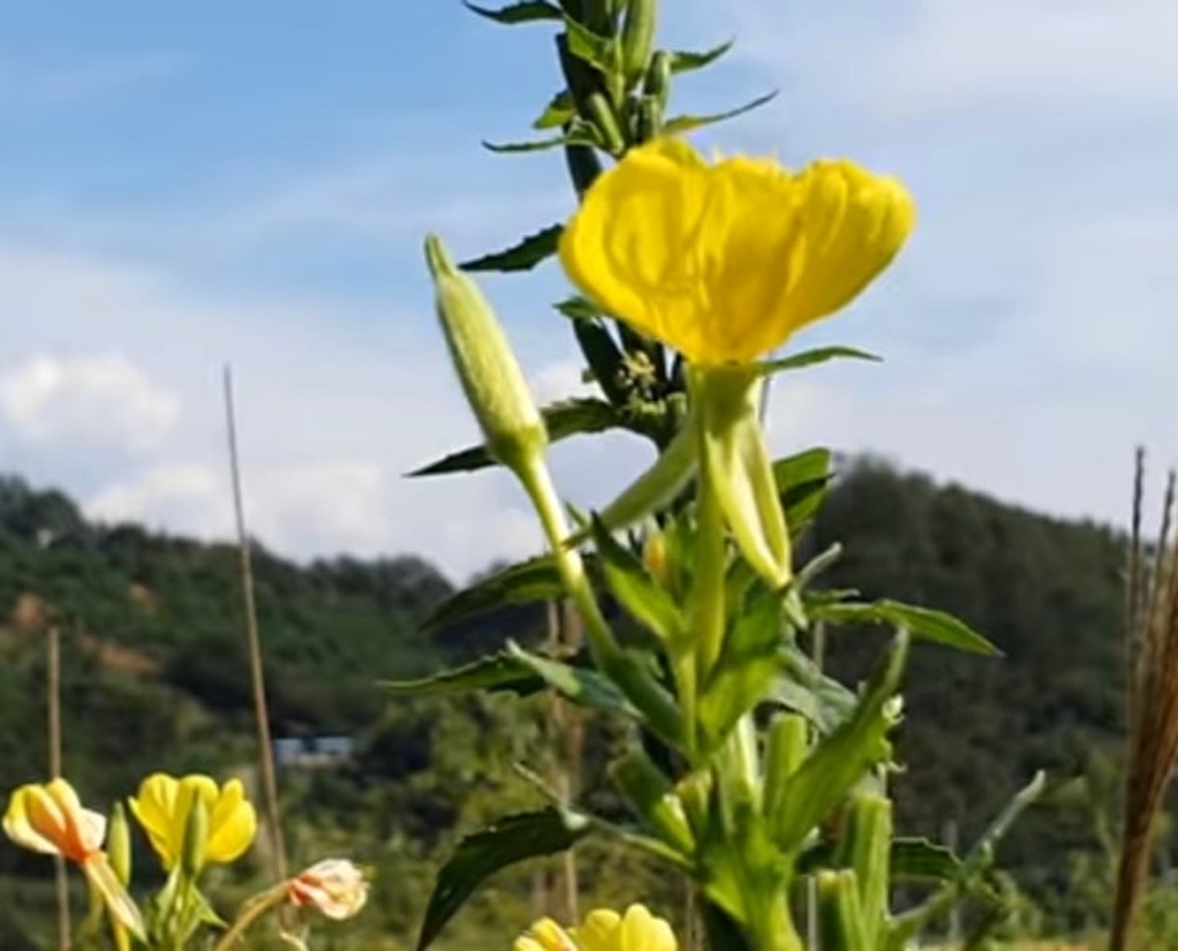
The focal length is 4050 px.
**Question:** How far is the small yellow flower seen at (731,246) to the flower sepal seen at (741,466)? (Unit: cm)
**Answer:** The vector from the small yellow flower seen at (731,246) to the flower sepal seen at (741,466) has a length of 3.9 cm.

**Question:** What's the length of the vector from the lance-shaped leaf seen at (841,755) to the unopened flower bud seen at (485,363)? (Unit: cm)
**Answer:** In the real scene, the lance-shaped leaf seen at (841,755) and the unopened flower bud seen at (485,363) are separated by 9.1 cm, point to point.

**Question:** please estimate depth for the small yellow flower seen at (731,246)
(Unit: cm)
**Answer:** Along the camera's viewing axis, the small yellow flower seen at (731,246) is 52.3 cm out.

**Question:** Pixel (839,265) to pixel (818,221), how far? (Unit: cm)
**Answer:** The actual distance between pixel (839,265) and pixel (818,221) is close to 0.6 cm.

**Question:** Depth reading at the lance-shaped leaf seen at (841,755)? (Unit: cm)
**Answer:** Looking through the camera, the lance-shaped leaf seen at (841,755) is about 52.8 cm away.

